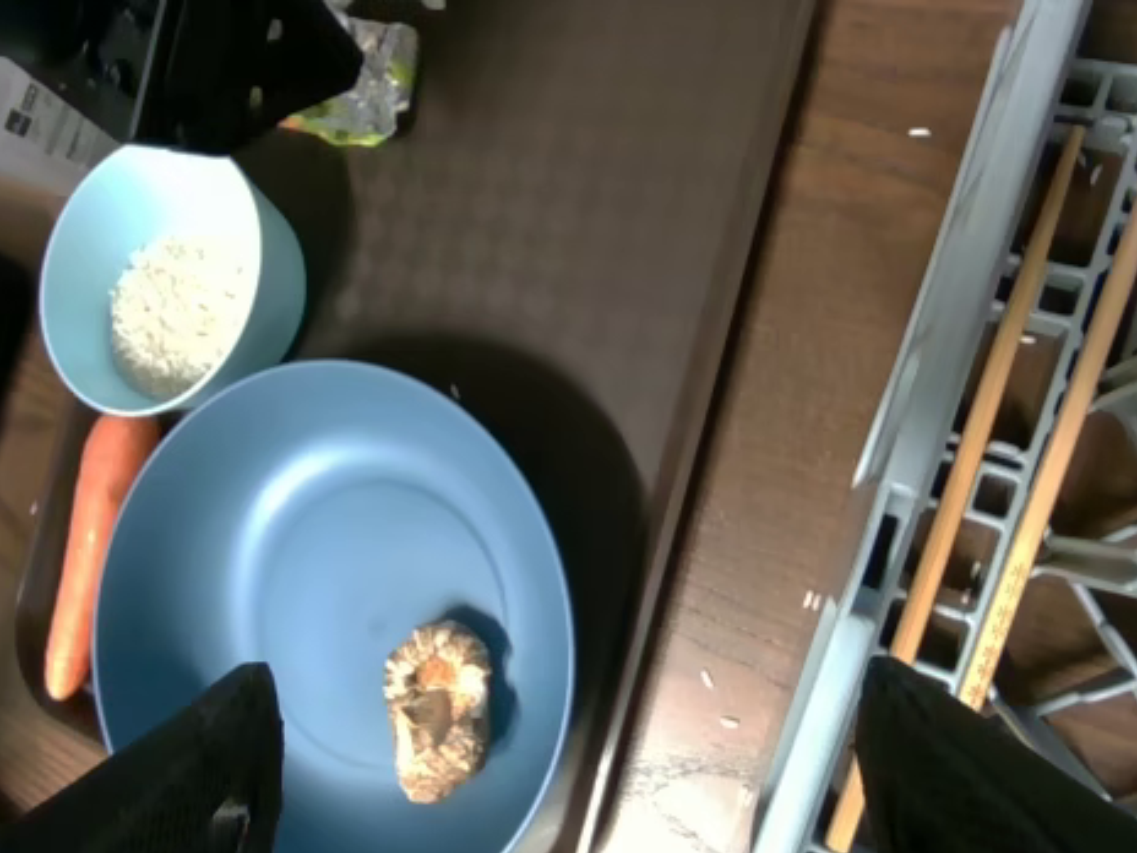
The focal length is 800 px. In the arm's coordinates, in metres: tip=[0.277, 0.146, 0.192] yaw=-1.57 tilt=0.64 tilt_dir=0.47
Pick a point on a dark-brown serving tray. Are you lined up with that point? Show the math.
Dark-brown serving tray: pixel (525, 241)
Spot straight below the gripper: (757, 607)
Gap right in the image ≈ -0.088 m
Gap up in the image ≈ 0.144 m
Image right, in the arm's axes = (cos(yaw), sin(yaw)) = (cos(-1.57), sin(-1.57)) = (0.001, -1.000)
Image up, in the arm's axes = (-sin(yaw), cos(yaw)) = (1.000, 0.001)
Move = gap right · image right + gap up · image up = -0.088 · (0.001, -1.000) + 0.144 · (1.000, 0.001) = (0.144, 0.088) m
Target = tip + move = (0.277, 0.146) + (0.144, 0.088) = (0.421, 0.234) m
Distance to move = √(0.144² + 0.088²) = 0.169 m
Lined up (within 0.02 m)? 0.169 ≥ 0.02, so no
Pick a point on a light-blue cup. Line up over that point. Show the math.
Light-blue cup: pixel (155, 194)
Spot straight below the gripper: (757, 607)
Gap right in the image ≈ -0.255 m
Gap up in the image ≈ 0.176 m
Image right, in the arm's axes = (cos(yaw), sin(yaw)) = (cos(-1.57), sin(-1.57)) = (0.001, -1.000)
Image up, in the arm's axes = (-sin(yaw), cos(yaw)) = (1.000, 0.001)
Move = gap right · image right + gap up · image up = -0.255 · (0.001, -1.000) + 0.176 · (1.000, 0.001) = (0.176, 0.255) m
Target = tip + move = (0.277, 0.146) + (0.176, 0.255) = (0.453, 0.401) m
Distance to move = √(0.176² + 0.255²) = 0.310 m
Lined up before the move (within 0.02 m)? 0.310 ≥ 0.02, so no
